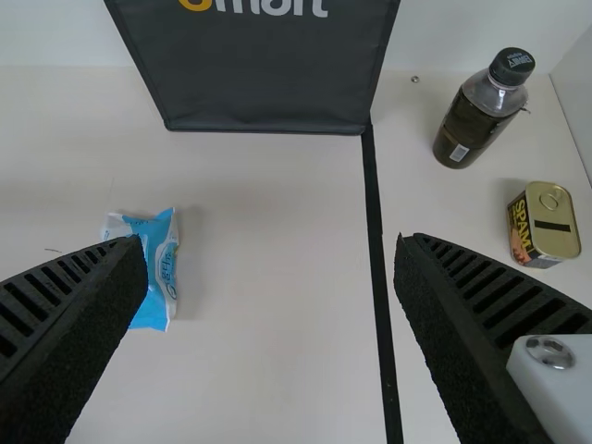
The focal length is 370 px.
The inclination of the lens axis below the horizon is 65°.
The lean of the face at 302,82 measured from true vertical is 1°.
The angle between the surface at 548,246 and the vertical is 88°.
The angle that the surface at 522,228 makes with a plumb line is 2°.
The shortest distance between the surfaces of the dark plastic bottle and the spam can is 6.8 centimetres.
